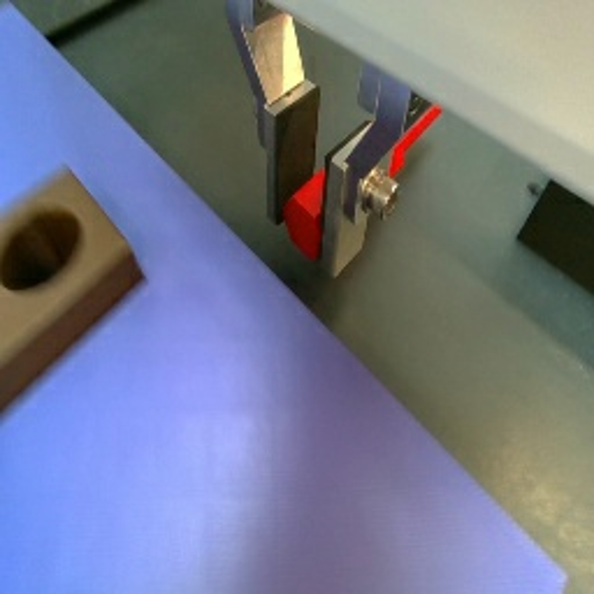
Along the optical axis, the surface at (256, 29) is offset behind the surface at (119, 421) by 4.0 cm.
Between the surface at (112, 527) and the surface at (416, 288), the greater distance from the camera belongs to the surface at (416, 288).
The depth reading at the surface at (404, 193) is 18.3 cm.
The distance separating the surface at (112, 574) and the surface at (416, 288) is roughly 13.4 cm.
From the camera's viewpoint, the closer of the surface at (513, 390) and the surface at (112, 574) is the surface at (112, 574).
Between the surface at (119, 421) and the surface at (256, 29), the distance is 9.8 cm.
